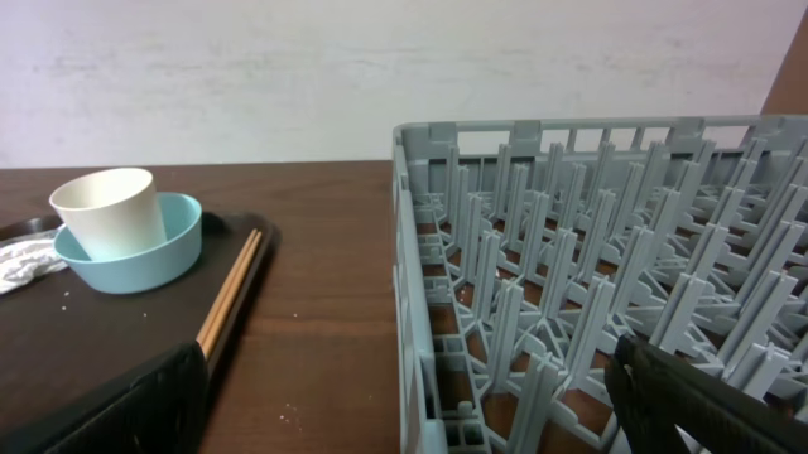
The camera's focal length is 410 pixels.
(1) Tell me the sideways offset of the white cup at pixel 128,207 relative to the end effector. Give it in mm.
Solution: left 221 millimeters
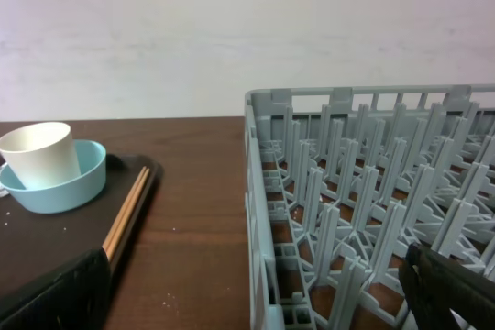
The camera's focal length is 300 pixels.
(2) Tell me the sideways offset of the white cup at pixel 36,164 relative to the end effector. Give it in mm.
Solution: left 238 millimeters
